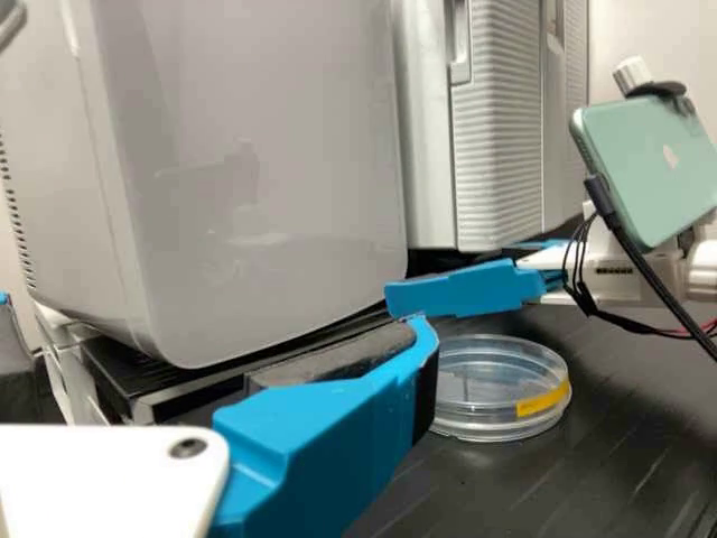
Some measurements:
> checking depth order, pixel (168, 196) or pixel (243, 337) nearer the camera?
[A] pixel (168, 196) [B] pixel (243, 337)
[A]
> How far does the camera sit from pixel (531, 420)?
[A] 289 mm [B] 823 mm [C] 487 mm
[A]
> If I'm looking through this camera, how far away is pixel (509, 240)?
[A] 234 mm [B] 161 mm [C] 490 mm [D] 338 mm
[C]
> Which is more close to camera, pixel (287, 53) or pixel (461, 244)?
[A] pixel (287, 53) [B] pixel (461, 244)
[A]
> Let me know the depth of pixel (283, 285).
[A] 383 mm [B] 588 mm [C] 904 mm
[A]
